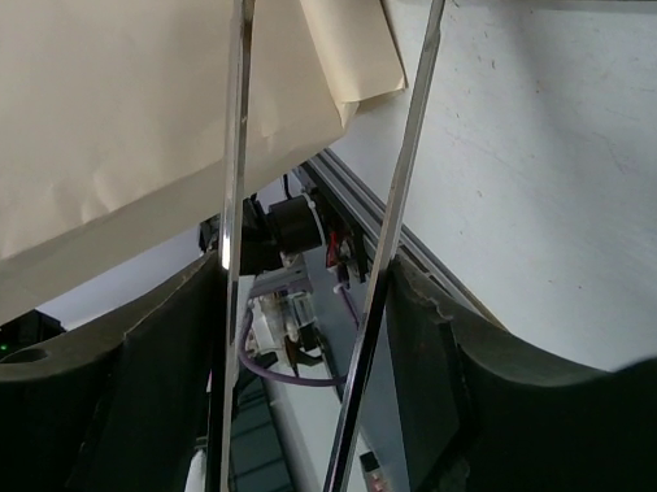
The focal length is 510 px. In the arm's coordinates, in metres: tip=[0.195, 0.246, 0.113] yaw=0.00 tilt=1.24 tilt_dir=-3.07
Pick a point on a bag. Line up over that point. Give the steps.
Bag: pixel (79, 81)
Spot straight below the gripper: (593, 176)
Gap right in the picture: about -0.143 m
Gap up in the picture: about -0.030 m (measured parallel to the ground, though from here the point appears above the landing spot)
Picture right, in the arm's axes = (cos(yaw), sin(yaw)) = (cos(0.00), sin(0.00)) = (1.000, 0.000)
Picture up, in the arm's axes = (-sin(yaw), cos(yaw)) = (0.000, 1.000)
Move = gap right * picture right + gap up * picture up = -0.143 * (1.000, 0.000) + (-0.030) * (0.000, 1.000) = (-0.143, -0.030) m
Goal = tip + move = (0.195, 0.246) + (-0.143, -0.030) = (0.052, 0.216) m
Distance to move = sqrt((-0.143)^2 + (-0.030)^2) = 0.146 m
Already lined up (within 0.02 m)? 0.146 >= 0.02, so no
